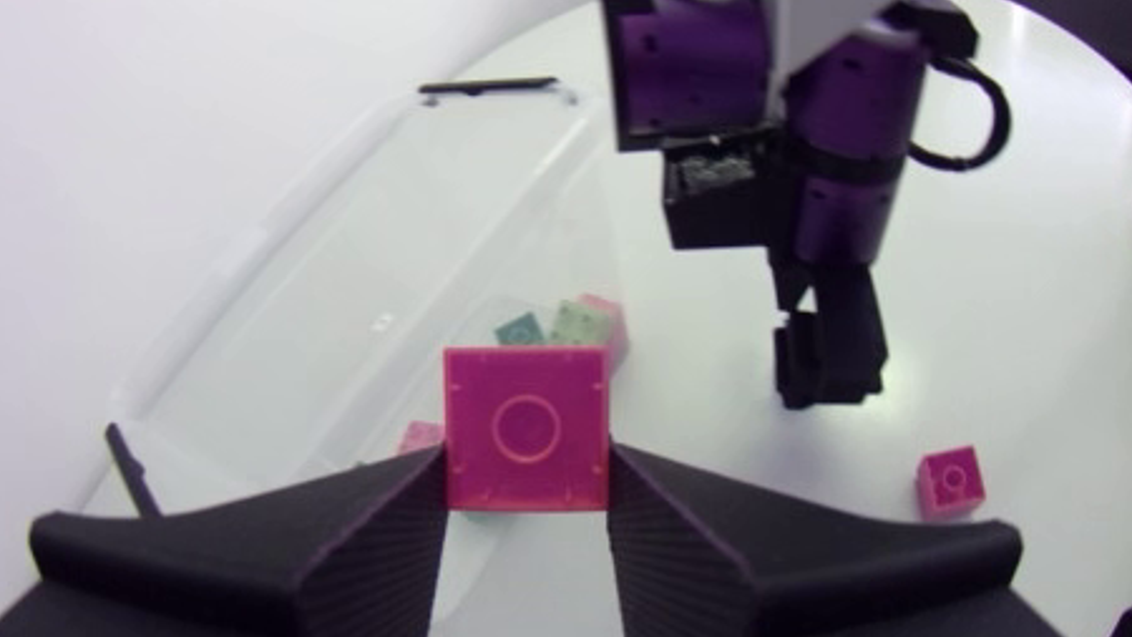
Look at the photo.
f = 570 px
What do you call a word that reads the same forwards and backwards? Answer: A palindrome
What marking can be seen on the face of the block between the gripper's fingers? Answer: It has a raised ring in the middle, with small ridges near the edges.
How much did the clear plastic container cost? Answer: Can't tell from the photo.
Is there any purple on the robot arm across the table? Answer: Yes, there is.
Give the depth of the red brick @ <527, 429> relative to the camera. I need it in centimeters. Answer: 10 cm
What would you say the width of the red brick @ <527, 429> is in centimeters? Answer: 3 cm
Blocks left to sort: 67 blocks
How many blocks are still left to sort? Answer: 67 blocks
